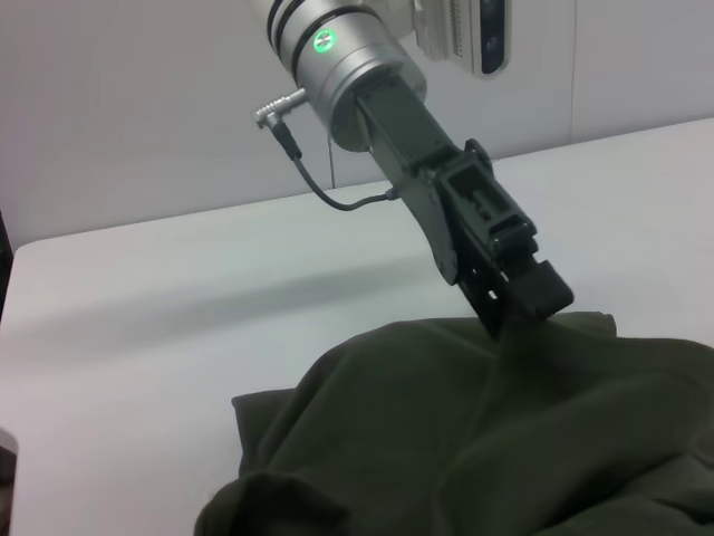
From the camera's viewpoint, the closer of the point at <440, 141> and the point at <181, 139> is the point at <440, 141>.
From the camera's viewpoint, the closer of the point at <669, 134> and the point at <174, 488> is the point at <174, 488>.
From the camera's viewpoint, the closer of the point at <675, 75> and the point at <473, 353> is the point at <473, 353>.
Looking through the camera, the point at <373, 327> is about 53.3 centimetres away.
